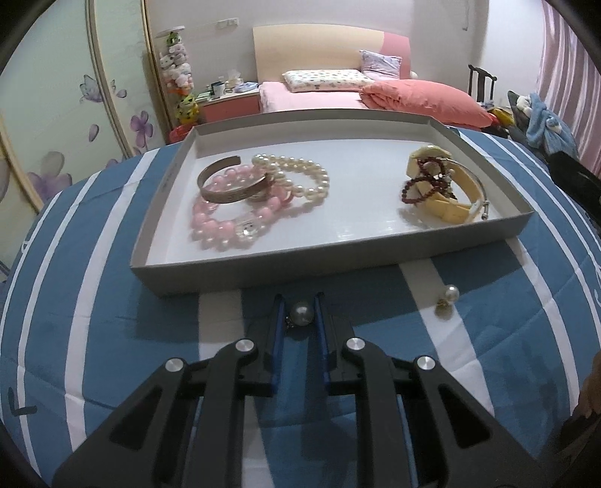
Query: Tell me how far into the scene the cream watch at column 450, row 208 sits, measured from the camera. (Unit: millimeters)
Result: 152 mm
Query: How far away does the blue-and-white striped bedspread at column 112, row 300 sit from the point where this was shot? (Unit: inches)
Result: 5.0 in
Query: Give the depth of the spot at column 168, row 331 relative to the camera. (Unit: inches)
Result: 4.6 in
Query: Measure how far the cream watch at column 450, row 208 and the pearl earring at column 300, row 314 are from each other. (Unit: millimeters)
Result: 139 mm
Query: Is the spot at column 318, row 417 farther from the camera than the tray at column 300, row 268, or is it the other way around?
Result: the tray at column 300, row 268
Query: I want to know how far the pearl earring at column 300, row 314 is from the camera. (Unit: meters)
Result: 0.118 m
